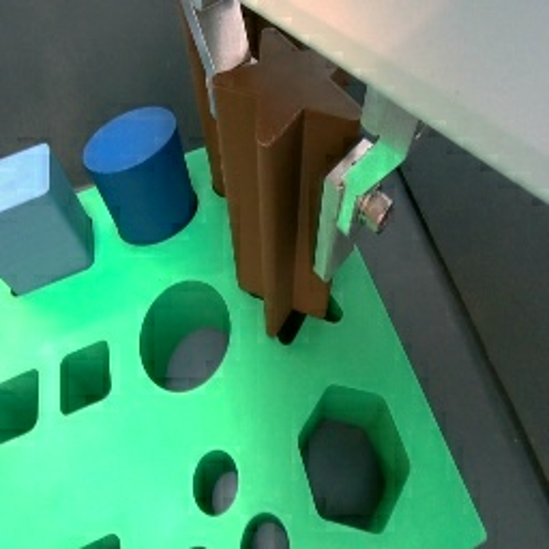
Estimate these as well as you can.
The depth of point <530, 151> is 61 mm.
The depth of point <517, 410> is 205 mm.
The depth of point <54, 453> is 168 mm.
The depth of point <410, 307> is 247 mm.
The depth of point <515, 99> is 60 mm.
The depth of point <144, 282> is 208 mm.
